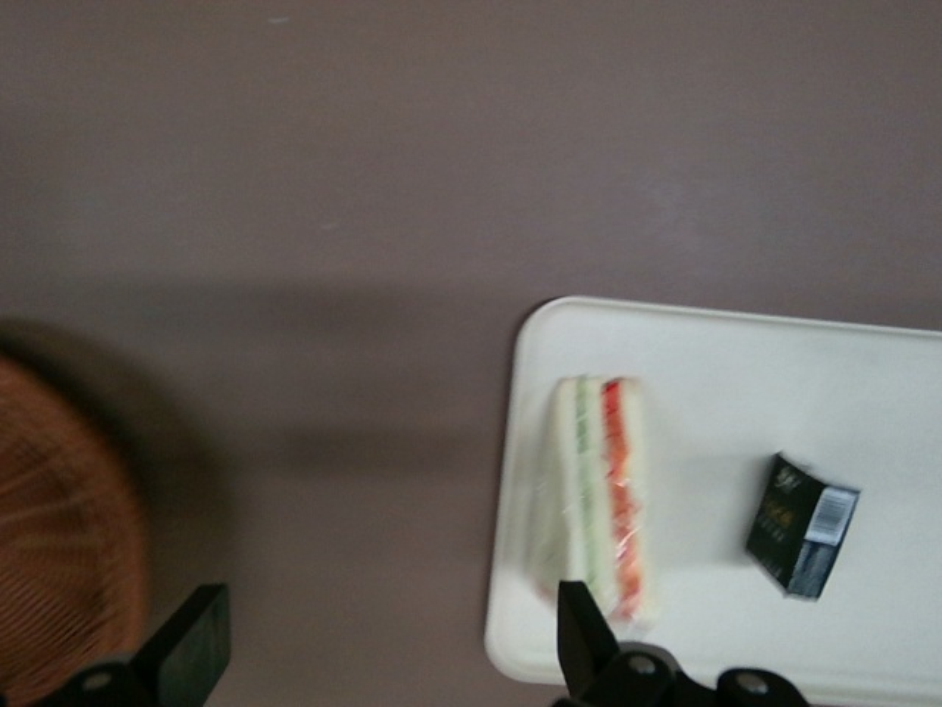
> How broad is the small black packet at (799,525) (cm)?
5.3
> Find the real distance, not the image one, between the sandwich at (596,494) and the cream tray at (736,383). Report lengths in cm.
12.8
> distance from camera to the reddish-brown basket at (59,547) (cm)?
36.7
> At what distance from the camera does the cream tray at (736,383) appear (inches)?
14.6
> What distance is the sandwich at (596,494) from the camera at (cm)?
32.0
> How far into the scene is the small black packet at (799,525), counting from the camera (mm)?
341
